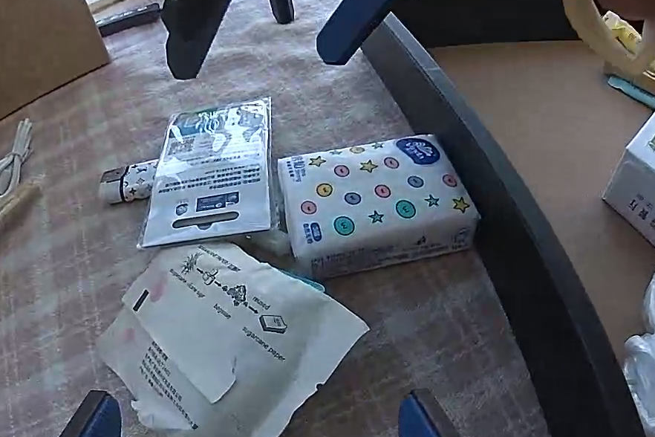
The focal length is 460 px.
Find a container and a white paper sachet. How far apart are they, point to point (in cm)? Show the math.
Container: at (513, 186), depth: about 14.2 cm
White paper sachet: at (238, 349), depth: about 14.8 cm
Difference across the image: about 11.2 cm
Depth difference = 14.8 - 14.2 = 0.6 cm
Distance = sqrt(difference across the image^2 + depth difference^2) = sqrt(11.2^2 + 0.6^2) = 11.2 cm
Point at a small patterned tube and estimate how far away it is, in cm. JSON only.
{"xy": [127, 182], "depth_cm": 22.9}
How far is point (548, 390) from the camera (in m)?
0.14
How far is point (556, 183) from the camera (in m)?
0.19
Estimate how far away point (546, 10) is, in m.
0.24
